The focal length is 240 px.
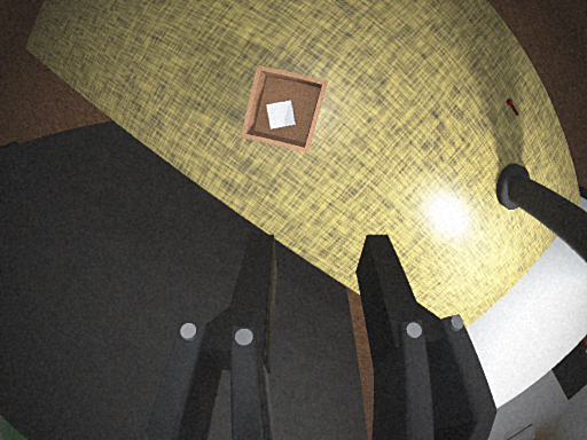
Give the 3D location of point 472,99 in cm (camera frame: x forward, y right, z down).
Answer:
(28.4, 28.9, -19.5)

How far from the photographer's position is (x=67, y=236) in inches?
16.43

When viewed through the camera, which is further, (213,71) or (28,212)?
(28,212)

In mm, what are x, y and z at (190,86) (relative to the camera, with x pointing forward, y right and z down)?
(308, -155, -202)

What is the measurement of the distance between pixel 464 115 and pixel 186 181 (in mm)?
994

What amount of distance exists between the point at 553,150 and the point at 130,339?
3.225 feet

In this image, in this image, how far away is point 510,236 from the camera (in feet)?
1.256

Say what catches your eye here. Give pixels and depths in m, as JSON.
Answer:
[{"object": "cube", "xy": [281, 114], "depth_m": 0.291}, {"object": "bin", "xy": [280, 93], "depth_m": 0.309}, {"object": "bolt", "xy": [511, 105], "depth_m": 0.267}]

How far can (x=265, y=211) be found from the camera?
39.1cm

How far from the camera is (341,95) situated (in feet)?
1.009

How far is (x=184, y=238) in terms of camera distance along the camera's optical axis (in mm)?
724

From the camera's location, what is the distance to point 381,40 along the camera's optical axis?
0.871 feet

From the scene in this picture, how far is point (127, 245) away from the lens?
550mm

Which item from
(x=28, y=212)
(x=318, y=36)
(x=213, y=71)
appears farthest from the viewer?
(x=28, y=212)

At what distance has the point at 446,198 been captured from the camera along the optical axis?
0.361 meters

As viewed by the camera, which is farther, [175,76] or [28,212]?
[28,212]

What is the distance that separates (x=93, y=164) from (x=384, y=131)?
35.02 inches

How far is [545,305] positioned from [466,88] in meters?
0.525
